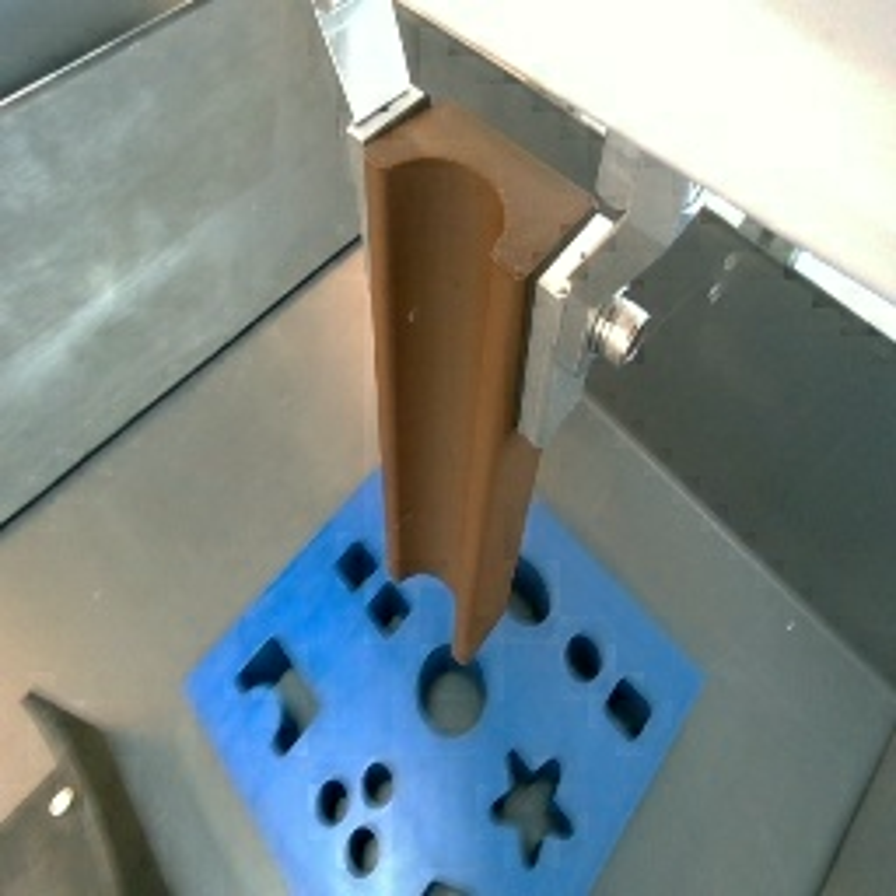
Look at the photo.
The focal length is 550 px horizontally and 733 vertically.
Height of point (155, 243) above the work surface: 6.5 centimeters
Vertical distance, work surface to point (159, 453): 0.0 centimeters
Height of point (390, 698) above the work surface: 5.0 centimeters
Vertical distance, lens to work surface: 39.1 centimeters
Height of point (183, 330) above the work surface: 2.3 centimeters
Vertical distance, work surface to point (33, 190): 11.3 centimeters
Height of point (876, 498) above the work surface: 9.1 centimeters
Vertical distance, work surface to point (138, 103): 12.2 centimeters
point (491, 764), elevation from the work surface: 5.0 centimeters
